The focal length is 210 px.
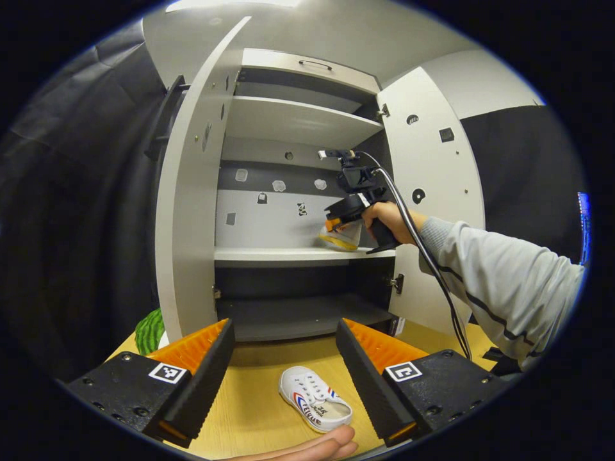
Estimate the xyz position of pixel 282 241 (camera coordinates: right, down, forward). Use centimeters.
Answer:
(-8.7, 4.2, 71.7)

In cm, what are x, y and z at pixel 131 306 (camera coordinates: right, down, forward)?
(-68.4, 34.6, 53.1)

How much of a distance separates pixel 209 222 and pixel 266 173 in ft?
1.433

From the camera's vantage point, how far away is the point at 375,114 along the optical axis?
56.9 centimetres

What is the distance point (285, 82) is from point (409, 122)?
0.412 meters

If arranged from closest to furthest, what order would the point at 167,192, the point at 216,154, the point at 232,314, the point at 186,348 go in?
1. the point at 186,348
2. the point at 167,192
3. the point at 216,154
4. the point at 232,314

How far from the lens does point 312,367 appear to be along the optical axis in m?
0.382

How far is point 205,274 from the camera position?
277 mm

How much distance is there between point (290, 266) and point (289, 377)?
1.448 ft

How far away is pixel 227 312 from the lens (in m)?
0.457

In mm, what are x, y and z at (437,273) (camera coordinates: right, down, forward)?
(184, 66, 238)

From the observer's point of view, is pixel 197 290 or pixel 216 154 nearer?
pixel 197 290

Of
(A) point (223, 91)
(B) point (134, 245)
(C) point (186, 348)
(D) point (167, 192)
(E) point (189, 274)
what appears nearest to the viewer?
(C) point (186, 348)

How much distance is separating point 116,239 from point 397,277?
0.946 metres

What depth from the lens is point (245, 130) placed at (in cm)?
60.4

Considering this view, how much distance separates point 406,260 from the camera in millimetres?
472

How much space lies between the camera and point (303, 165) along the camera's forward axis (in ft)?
2.436

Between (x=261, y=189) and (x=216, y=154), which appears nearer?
(x=216, y=154)

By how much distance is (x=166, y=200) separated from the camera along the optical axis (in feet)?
0.413

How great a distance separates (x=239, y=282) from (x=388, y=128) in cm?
73.5

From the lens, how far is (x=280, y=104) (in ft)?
1.510

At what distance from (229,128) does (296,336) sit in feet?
2.358

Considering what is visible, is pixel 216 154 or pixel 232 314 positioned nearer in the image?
pixel 216 154
